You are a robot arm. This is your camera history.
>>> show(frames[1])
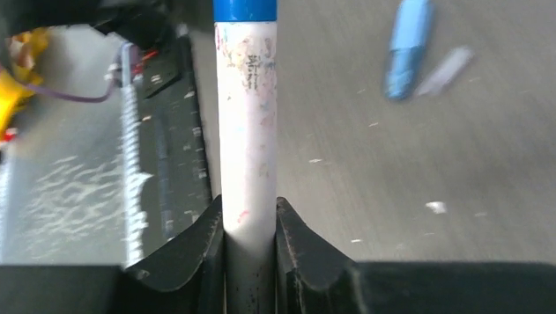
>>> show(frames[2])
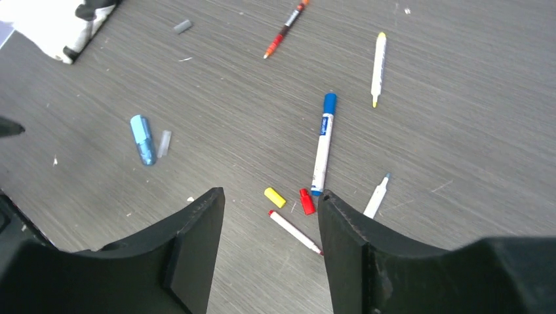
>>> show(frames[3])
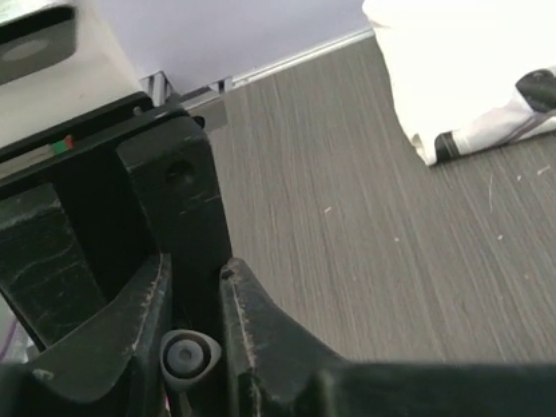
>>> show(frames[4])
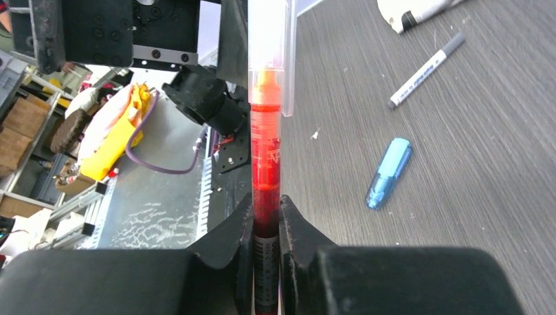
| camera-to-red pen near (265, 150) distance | 0.094 m |
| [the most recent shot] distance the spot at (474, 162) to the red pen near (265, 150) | 0.293 m |
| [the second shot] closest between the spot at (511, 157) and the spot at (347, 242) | The spot at (347, 242) |
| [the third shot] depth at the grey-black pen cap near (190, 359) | 0.112 m |
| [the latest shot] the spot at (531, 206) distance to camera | 0.262 m |
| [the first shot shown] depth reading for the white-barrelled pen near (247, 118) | 0.095 m |
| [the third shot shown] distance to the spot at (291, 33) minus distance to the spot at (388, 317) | 0.304 m |
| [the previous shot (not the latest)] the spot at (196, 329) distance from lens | 0.155 m |
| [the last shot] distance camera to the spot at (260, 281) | 0.108 m |
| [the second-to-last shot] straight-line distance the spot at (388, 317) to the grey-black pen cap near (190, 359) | 0.333 m |
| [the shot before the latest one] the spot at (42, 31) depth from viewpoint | 0.107 m |
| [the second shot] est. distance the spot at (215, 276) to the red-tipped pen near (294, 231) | 0.125 m |
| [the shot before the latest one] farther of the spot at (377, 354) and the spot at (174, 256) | The spot at (377, 354) |
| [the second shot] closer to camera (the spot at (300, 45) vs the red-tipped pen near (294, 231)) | The red-tipped pen near (294, 231) |
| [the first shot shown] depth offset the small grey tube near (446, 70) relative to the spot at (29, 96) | -0.442 m |
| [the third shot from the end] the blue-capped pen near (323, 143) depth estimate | 0.377 m |
